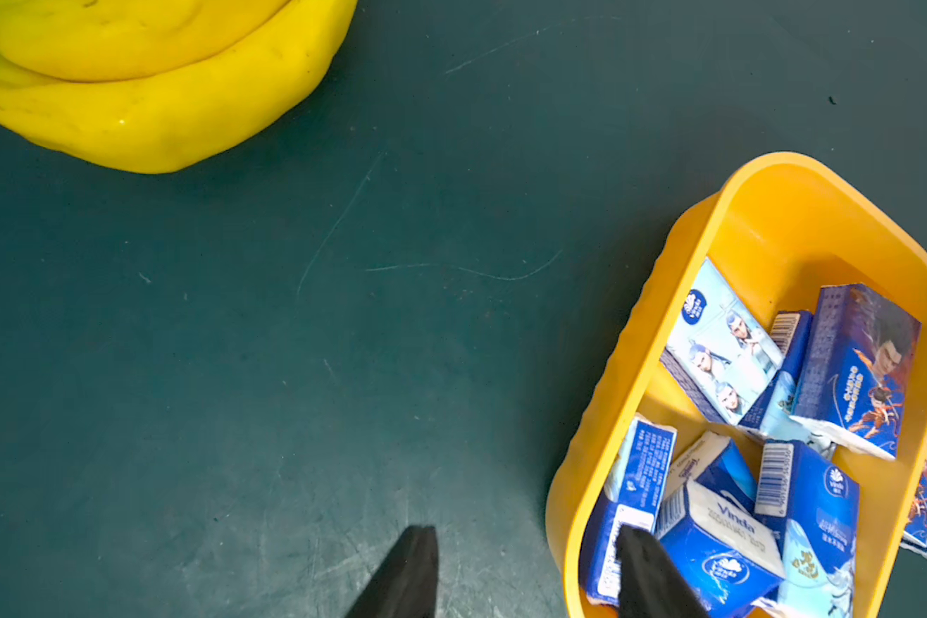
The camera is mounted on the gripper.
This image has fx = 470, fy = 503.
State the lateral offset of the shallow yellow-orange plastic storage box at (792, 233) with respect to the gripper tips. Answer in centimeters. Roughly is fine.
16 centimeters right, roughly.
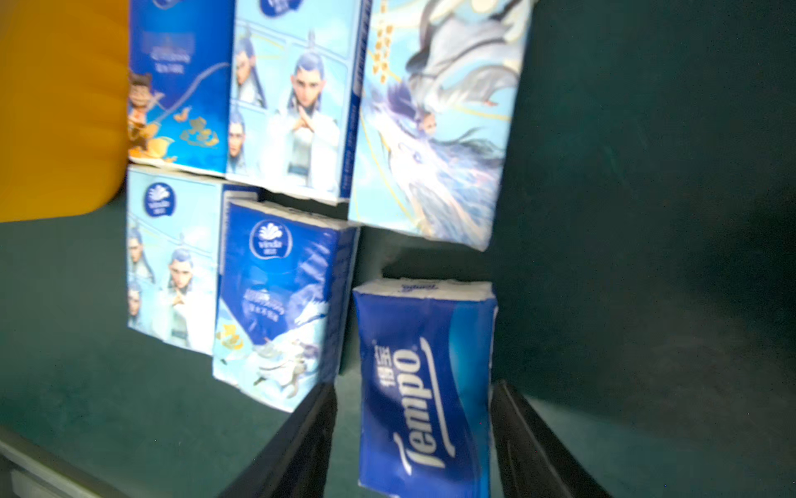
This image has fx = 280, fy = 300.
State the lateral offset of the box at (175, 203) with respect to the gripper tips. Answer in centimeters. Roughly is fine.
10 centimeters left, roughly.
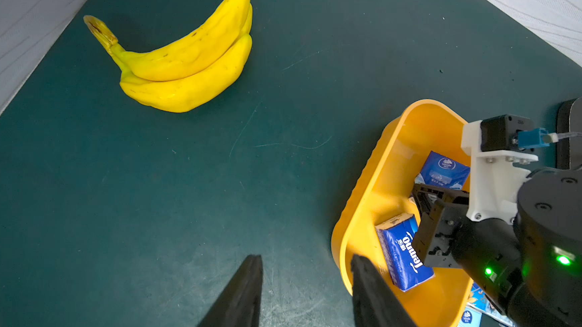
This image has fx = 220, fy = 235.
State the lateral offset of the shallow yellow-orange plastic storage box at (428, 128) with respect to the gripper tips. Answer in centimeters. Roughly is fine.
17 centimeters right, roughly.
